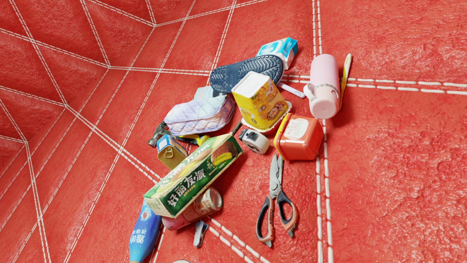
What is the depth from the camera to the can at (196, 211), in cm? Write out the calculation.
Edges: (166, 228), (220, 194)
True size parallel to the image plane ~ 15.0 cm
Size in pixels = sqrt((220 - 166)**2 + (228 - 194)**2) = 64 px
Focal length ~ 330 px
Distance from the camera = focal length * true size / size in pixels = 330 * 15.0 / 64 = 77.3 cm
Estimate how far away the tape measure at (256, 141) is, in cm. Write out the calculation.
Edges: (242, 131), (267, 149)
True size parallel to the image plane ~ 7.5 cm
Size in pixels = sqrt((267 - 242)**2 + (149 - 131)**2) = 31 px
Distance from the camera = focal length * true size / size in pixels = 330 * 7.5 / 31 = 79.8 cm
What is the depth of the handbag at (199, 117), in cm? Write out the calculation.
Edges: (164, 121), (234, 111)
True size parallel to the image plane ~ 21.6 cm
Size in pixels = sqrt((234 - 164)**2 + (121 - 111)**2) = 71 px
Distance from the camera = focal length * true size / size in pixels = 330 * 21.6 / 71 = 100.4 cm
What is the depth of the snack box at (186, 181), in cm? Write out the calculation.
Edges: (153, 211), (235, 139)
True size parallel to the image plane ~ 26.3 cm
Size in pixels = sqrt((235 - 153)**2 + (211 - 139)**2) = 109 px
Distance from the camera = focal length * true size / size in pixels = 330 * 26.3 / 109 = 79.6 cm
